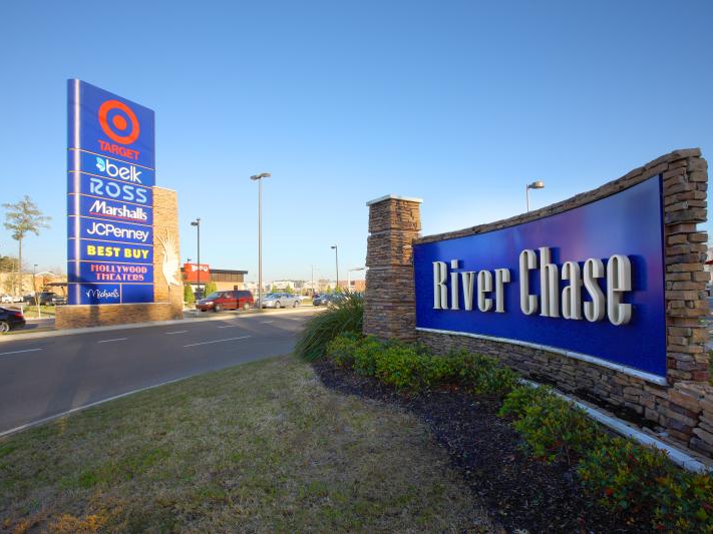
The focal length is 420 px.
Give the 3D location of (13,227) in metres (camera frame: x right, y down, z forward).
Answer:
(-27.06, -3.07, 33.21)

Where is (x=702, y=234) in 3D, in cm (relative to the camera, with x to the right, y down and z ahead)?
(289, -27, 358)

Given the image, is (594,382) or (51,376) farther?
(51,376)

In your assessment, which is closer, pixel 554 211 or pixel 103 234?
pixel 554 211

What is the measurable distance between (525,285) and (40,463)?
6.15 meters

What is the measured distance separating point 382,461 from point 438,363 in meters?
2.18

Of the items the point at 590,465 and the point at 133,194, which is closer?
the point at 590,465

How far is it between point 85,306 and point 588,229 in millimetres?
22237

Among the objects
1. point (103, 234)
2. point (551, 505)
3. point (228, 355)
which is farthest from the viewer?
point (103, 234)

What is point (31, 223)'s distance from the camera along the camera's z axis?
33907 millimetres

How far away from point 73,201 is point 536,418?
904 inches

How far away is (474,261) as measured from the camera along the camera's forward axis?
701 cm

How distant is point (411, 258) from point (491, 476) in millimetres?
5510

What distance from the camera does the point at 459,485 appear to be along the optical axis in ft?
11.0

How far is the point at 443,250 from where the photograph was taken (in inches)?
306

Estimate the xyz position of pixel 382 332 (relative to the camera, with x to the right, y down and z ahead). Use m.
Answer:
(0.51, 1.29, 8.41)

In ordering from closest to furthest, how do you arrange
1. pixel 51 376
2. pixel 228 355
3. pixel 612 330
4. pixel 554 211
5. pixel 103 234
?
pixel 612 330
pixel 554 211
pixel 51 376
pixel 228 355
pixel 103 234

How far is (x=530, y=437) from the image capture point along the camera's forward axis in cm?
359

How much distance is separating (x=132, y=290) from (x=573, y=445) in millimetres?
23704

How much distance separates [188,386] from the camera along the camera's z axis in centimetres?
756

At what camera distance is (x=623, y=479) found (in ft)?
8.70

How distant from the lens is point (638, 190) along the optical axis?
4120 millimetres

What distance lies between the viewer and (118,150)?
22305 millimetres
